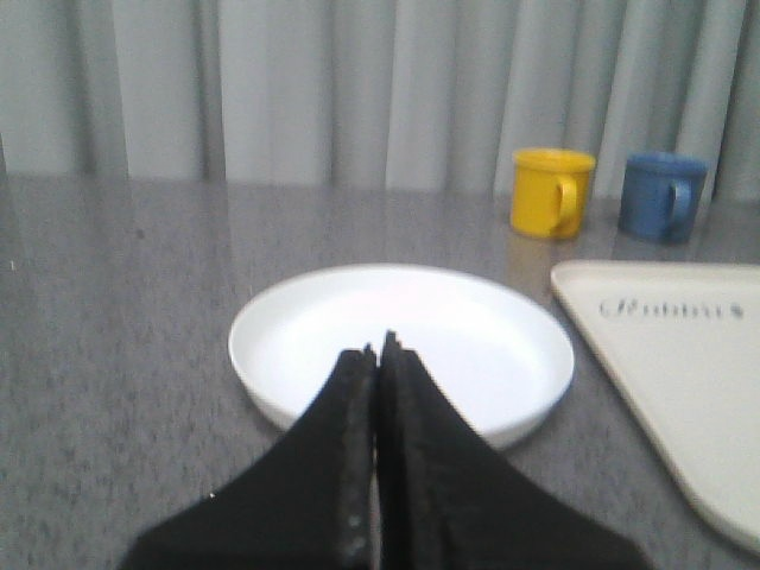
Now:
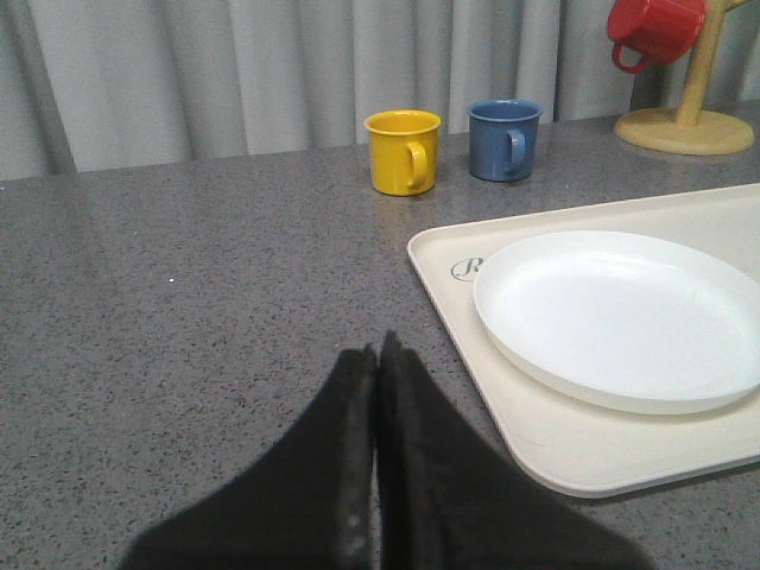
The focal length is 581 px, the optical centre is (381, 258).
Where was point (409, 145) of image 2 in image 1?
[559, 182]
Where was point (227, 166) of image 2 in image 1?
[363, 193]
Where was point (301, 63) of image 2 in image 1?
[452, 104]
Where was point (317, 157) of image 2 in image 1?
[452, 197]
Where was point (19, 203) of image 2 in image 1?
[170, 195]
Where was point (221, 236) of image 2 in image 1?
[352, 244]
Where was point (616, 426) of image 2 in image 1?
out of view
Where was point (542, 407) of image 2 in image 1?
[723, 452]
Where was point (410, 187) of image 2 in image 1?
[552, 228]
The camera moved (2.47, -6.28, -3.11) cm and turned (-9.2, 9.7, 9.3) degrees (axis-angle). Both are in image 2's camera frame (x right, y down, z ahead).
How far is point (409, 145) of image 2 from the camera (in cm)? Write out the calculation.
Match in image 1: (559, 182)
Lens distortion: small
Without the rotation = (559, 182) rotated by (9.2, -9.7, -9.3) degrees = (439, 69)
Shift in y = 69 - 145 = -76 px
Pixels from centre = 69 - 258 = -189 px
Depth = (focal length * move down - pixels from centre * move ahead) / shift = (581 * (-6.28) - (-189) * (-3.11)) / (-76) = (-3648.68 - 587.79) / (-76) = -4236.47 / (-76) = 55.7 cm
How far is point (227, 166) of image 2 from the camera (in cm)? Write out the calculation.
Match in image 1: (363, 193)
Lens distortion: small
Without the rotation = (363, 193) rotated by (9.2, -9.7, -9.3) degrees = (242, 106)
Shift in y = 106 - 166 = -60 px
Pixels from centre = 106 - 258 = -152 px
Depth = (focal length * move down - pixels from centre * move ahead) / shift = (581 * (-6.28) - (-152) * (-3.11)) / (-60) = (-3648.68 - 472.72) / (-60) = -4121.4 / (-60) = 68.7 cm
